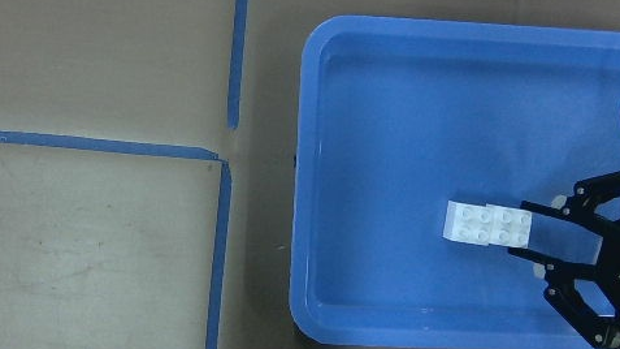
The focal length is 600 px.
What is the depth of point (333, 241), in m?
0.517
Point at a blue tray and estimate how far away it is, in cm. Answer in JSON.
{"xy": [425, 113], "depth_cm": 51.6}
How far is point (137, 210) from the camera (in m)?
0.510
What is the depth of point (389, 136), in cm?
51.6
